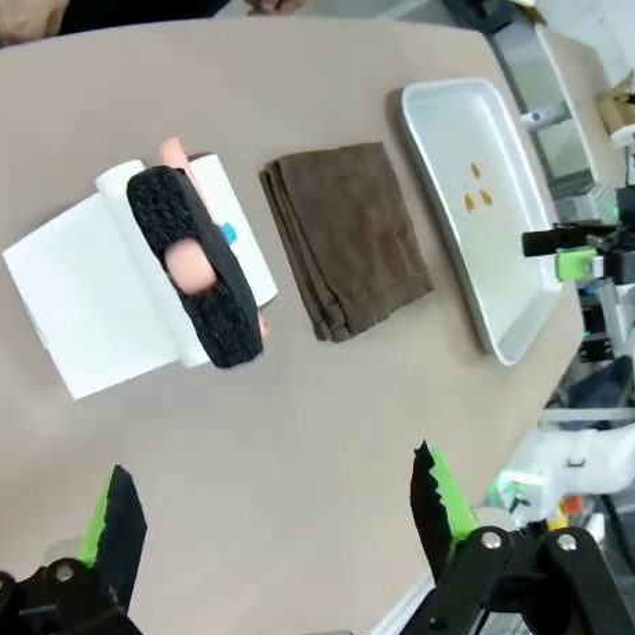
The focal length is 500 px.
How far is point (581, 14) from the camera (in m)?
2.466
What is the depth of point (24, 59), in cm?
28.8
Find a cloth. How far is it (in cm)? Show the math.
Position in the image: (338, 205)
Opposite edges: (319, 152), (377, 322)
Apparent size = √((377 − 319)² + (322 − 152)²) = 180 px
True size ≈ 16.7 cm
Depth = focal length × true size / apparent size = 500 × 16.7 / 180 = 46.4 cm
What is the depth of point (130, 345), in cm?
27.4
